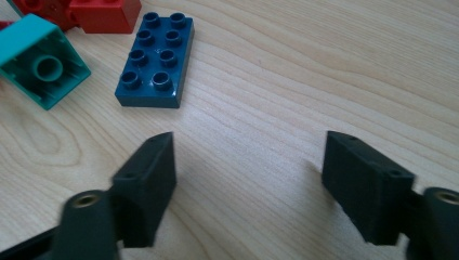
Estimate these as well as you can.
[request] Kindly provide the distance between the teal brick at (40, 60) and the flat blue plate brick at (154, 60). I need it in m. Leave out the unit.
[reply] 0.053
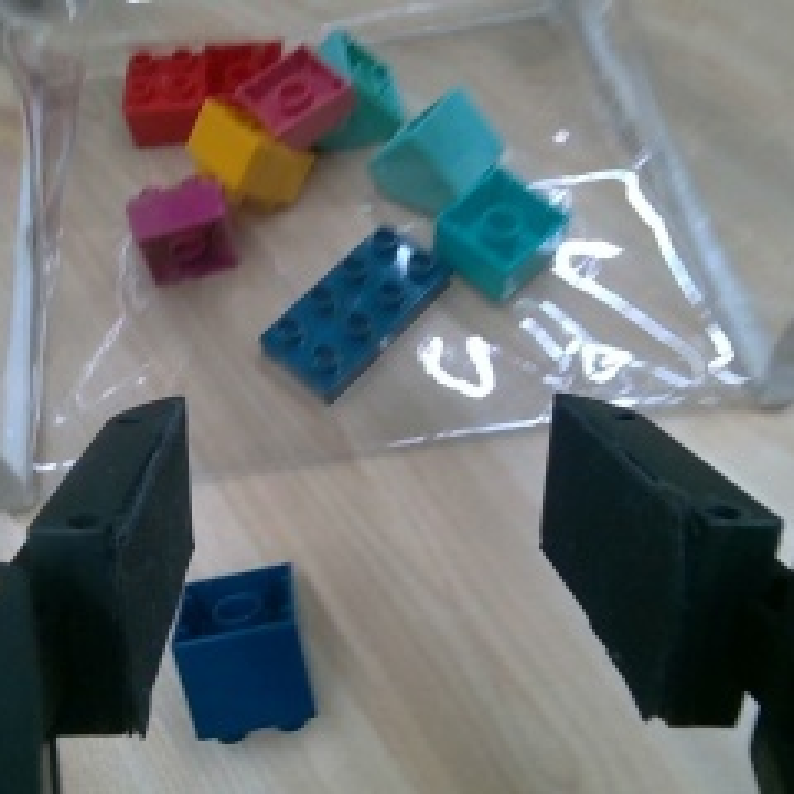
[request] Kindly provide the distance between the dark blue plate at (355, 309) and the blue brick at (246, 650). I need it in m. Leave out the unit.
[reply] 0.113
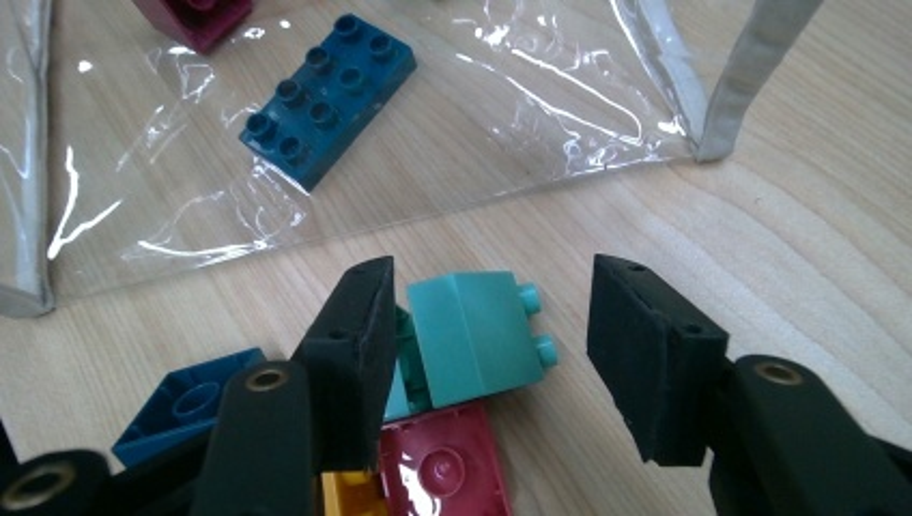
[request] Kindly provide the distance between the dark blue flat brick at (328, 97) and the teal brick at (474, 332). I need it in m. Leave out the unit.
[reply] 0.103
